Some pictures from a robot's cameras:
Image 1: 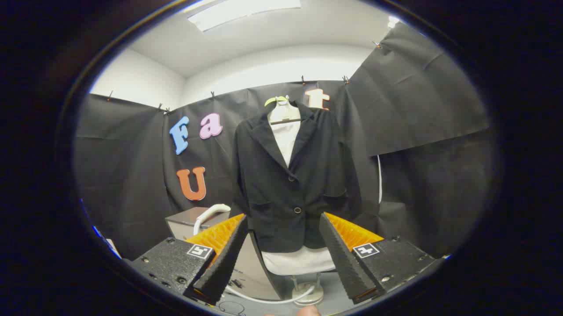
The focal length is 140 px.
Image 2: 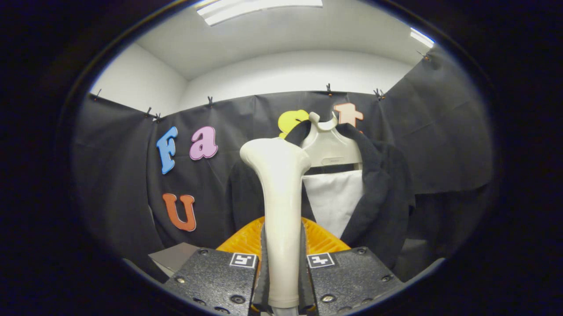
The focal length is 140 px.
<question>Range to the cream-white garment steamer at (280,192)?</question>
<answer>0.118 meters</answer>
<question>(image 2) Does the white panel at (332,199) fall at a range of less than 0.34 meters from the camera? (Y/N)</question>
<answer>Y</answer>
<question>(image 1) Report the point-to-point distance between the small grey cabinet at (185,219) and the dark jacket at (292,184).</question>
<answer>0.583 meters</answer>
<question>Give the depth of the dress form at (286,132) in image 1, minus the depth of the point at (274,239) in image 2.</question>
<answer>0.414 meters</answer>
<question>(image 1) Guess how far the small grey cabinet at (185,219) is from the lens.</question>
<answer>0.507 meters</answer>
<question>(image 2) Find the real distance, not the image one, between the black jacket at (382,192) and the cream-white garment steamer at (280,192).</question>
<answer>0.191 meters</answer>
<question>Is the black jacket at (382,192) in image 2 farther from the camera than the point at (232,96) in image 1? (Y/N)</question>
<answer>N</answer>
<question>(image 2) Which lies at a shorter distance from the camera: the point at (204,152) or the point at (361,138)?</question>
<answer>the point at (361,138)</answer>
